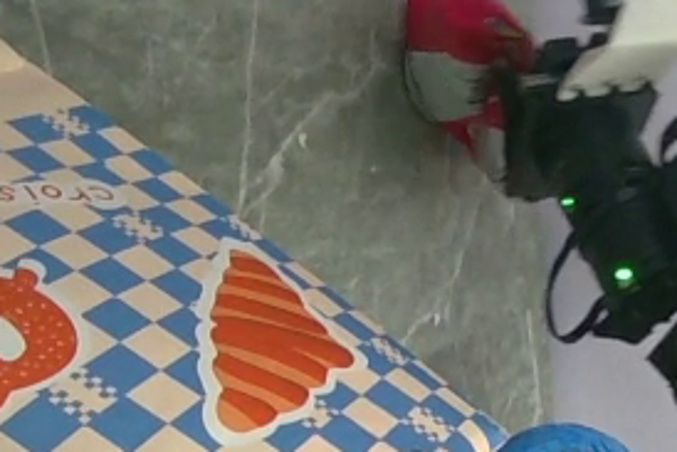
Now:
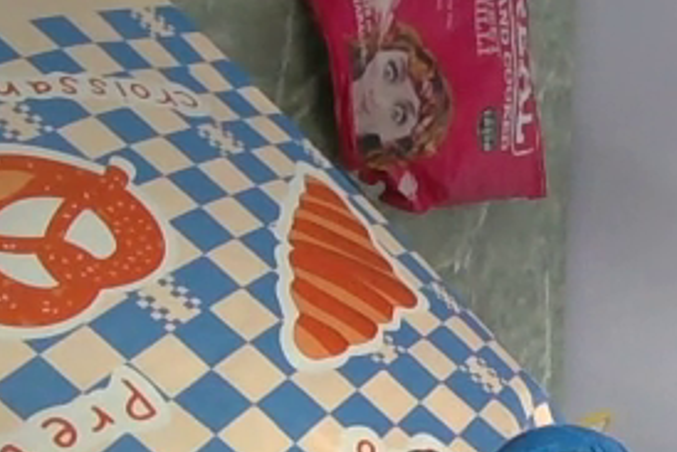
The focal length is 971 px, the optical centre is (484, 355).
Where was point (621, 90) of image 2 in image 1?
hidden
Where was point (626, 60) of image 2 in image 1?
hidden
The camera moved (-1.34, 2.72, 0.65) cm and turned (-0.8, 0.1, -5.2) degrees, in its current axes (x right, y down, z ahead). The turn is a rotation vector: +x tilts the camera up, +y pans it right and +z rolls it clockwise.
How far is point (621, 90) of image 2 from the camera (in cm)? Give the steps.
In image 1: hidden, so can't triangulate
Estimated depth ≈ 92.9 cm
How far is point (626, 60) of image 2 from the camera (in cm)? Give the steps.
In image 1: hidden, so can't triangulate
Estimated depth ≈ 92.3 cm
